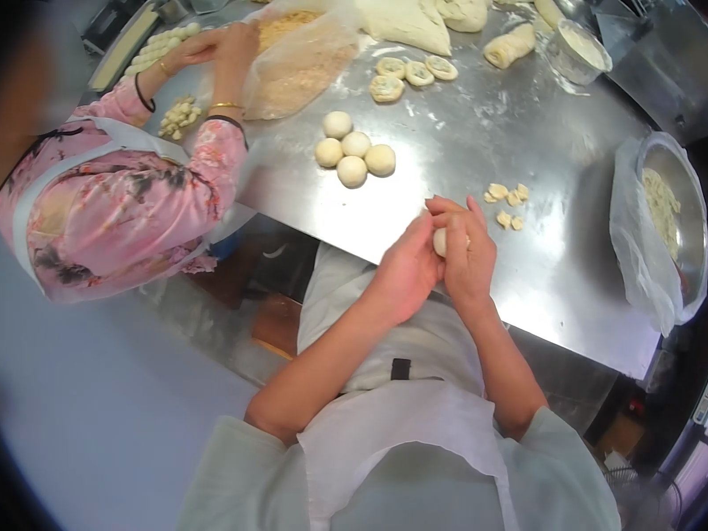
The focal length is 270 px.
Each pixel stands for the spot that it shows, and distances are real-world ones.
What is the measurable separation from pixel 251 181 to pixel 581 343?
68.1cm

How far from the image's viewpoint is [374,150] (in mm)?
378

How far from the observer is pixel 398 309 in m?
0.29

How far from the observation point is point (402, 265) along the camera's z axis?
0.29 m

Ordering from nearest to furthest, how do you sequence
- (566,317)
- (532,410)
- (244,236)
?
(532,410), (566,317), (244,236)

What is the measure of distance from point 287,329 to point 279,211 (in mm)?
296

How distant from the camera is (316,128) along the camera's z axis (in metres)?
0.42

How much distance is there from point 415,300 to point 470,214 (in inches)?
4.71

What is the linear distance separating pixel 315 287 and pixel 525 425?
470 millimetres

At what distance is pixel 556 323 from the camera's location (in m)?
0.38

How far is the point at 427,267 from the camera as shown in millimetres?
334

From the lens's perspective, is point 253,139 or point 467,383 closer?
point 467,383

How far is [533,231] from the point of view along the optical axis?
1.239 ft

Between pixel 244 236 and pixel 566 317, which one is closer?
pixel 566 317

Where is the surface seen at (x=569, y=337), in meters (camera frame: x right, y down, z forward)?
(0.392, 0.138, 0.370)

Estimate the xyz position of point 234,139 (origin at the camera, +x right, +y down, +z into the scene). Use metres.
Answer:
(-0.162, -0.164, 0.307)

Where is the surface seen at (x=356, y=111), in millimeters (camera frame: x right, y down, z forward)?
(-1, -260, 408)

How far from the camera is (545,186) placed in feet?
1.24

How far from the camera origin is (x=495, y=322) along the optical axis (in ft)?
1.04

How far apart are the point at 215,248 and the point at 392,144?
42.7 cm

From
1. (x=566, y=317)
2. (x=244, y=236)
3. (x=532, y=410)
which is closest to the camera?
(x=532, y=410)

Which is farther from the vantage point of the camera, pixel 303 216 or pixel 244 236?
pixel 244 236

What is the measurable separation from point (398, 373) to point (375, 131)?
1.216 feet
